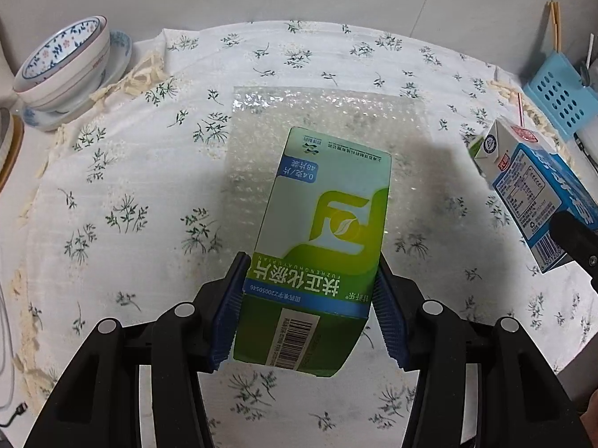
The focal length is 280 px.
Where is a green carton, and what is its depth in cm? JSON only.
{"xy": [308, 286], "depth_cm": 9.5}
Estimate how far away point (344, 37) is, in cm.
36.5
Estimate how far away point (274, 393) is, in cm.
16.5
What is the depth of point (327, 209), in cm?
10.7
